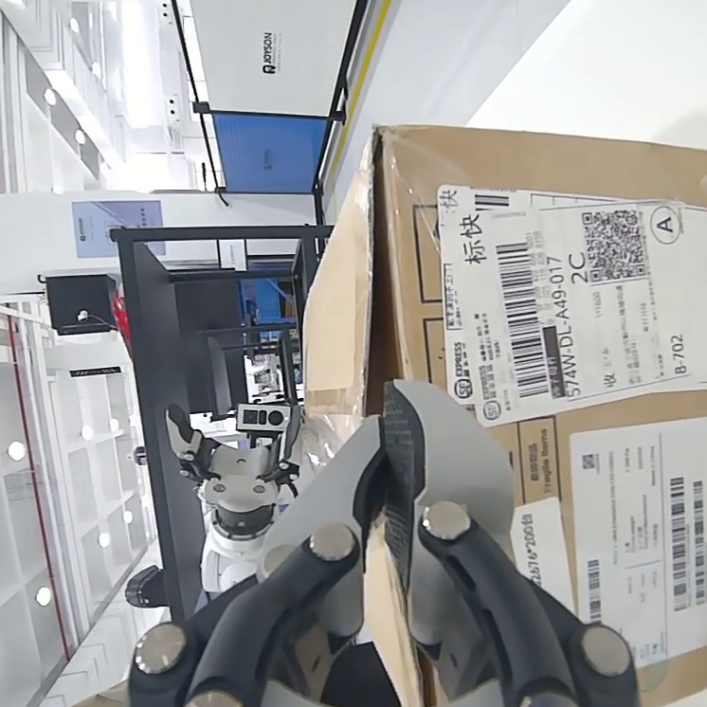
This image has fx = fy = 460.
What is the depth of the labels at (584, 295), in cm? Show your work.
True size ≈ 8.2 cm
Edges: (581, 195), (588, 406)
Size in pixels = √((588 − 581)² + (406 − 195)²) = 211 px
Depth = focal length × true size ÷ size in pixels = 460 × 8.2 ÷ 211 = 17.9 cm
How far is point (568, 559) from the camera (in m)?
0.182
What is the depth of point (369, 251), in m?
0.162
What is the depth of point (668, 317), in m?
0.187
